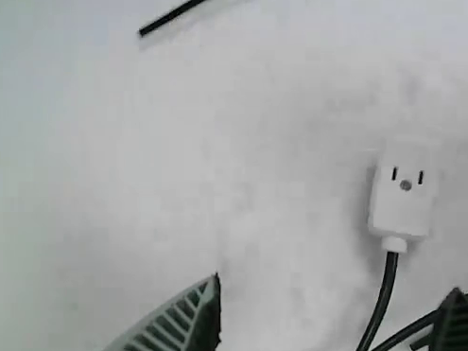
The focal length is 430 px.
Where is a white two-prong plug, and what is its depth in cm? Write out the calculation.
Position in the image: (406, 183)
Opposite edges: (393, 251), (413, 143)
Apparent size = √((413 − 393)² + (251 − 143)²) = 110 px
Real size ≈ 5.2 cm
Distance = focal length × real size / apparent size = 430 × 5.2 / 110 = 20.3 cm
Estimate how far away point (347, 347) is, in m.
0.202
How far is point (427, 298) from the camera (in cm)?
19.8
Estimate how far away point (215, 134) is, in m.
0.229
